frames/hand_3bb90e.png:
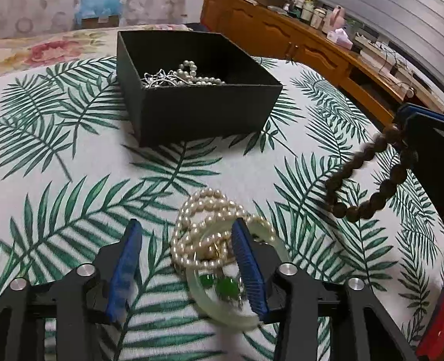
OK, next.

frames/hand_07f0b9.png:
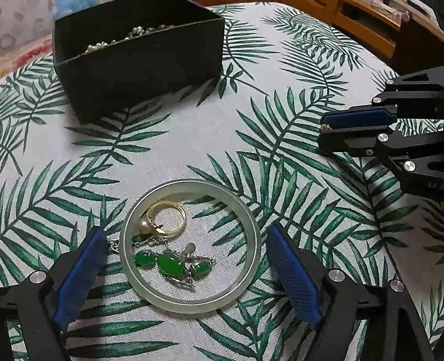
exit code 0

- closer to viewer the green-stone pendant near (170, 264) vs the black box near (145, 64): The green-stone pendant.
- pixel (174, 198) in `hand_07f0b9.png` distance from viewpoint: 5 inches.
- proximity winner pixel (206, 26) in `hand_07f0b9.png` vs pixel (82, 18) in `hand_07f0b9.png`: Pixel (206, 26) in `hand_07f0b9.png`.
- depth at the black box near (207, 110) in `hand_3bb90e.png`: 7 inches.
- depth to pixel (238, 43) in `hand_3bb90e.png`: 66 inches.
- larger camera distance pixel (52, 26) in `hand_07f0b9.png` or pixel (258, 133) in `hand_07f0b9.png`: Pixel (52, 26) in `hand_07f0b9.png`.
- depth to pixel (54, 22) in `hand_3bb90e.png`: 47 inches.
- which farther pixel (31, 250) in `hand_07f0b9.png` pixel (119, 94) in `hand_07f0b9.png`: Pixel (119, 94) in `hand_07f0b9.png`.
